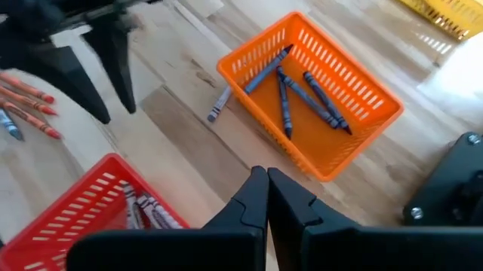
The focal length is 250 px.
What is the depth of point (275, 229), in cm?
8.6
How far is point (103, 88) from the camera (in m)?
0.293
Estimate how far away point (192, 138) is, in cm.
27.5
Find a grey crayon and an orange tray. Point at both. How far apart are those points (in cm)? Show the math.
Grey crayon: at (311, 80), depth ≈ 28.9 cm
Orange tray: at (322, 149), depth ≈ 27.1 cm
Gap in the image plane ≈ 8.1 cm
Depth gap = 28.9 − 27.1 = 1.8 cm
Distance = √(gap in the image plane² + depth gap²) = √(8.1² + 1.8²) = 8.3 cm
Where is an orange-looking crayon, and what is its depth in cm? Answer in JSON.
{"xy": [7, 78], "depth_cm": 28.6}
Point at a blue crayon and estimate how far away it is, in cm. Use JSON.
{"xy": [272, 65], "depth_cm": 28.6}
